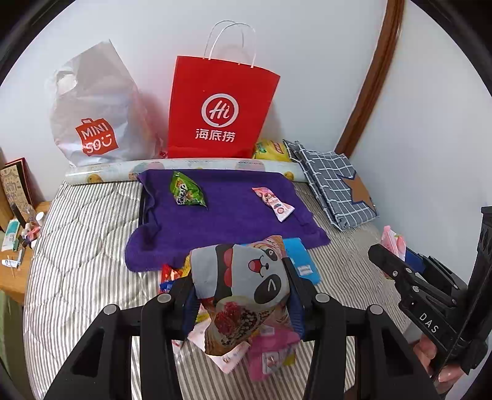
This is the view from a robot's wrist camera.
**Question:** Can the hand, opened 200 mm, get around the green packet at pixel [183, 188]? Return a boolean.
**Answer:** True

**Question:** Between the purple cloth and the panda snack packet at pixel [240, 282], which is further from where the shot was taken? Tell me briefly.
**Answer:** The purple cloth is farther.

